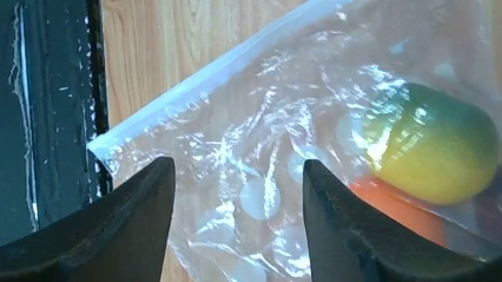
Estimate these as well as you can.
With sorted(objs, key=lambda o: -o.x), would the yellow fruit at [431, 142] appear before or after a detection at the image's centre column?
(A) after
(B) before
(B) before
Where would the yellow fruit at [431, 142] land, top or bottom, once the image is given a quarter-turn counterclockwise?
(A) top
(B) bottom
(A) top
